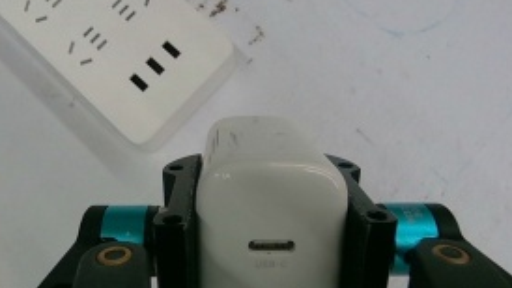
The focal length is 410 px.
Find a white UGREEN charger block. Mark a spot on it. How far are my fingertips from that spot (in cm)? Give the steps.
Where the fingertips would meet: pixel (246, 187), depth ~ 11.2 cm
White UGREEN charger block: pixel (271, 199), depth ~ 7.9 cm
Ahead = object depth - fingertip depth = 7.9 - 11.2 = -3.3 cm
Right of the fingertips ~ 0.2 cm
Down from the fingertips ~ 0.0 cm
Total distance = sqrt(ahead**2 + right**2 + down**2) = sqrt((-3.3)**2 + 0.2**2 + 0.0**2) = 3.3 cm
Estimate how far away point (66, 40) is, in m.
0.25
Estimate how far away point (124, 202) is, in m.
0.27
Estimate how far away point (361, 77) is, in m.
0.27
